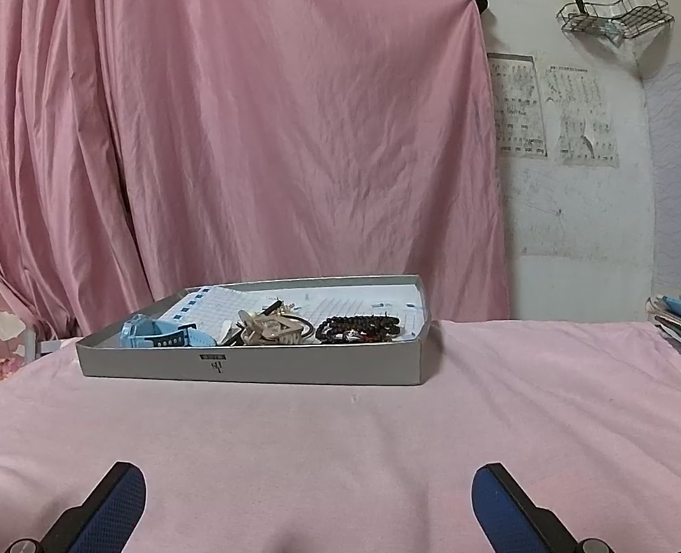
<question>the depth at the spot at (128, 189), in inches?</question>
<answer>34.6 in.</answer>
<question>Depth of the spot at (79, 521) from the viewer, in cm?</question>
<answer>6.0 cm.</answer>
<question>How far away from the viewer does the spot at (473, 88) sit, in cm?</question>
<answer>79.8 cm.</answer>
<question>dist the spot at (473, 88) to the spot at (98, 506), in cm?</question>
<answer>95.6 cm.</answer>
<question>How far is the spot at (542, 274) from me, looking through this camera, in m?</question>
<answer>0.928 m.</answer>
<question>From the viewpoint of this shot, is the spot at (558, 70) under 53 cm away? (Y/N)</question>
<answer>N.</answer>
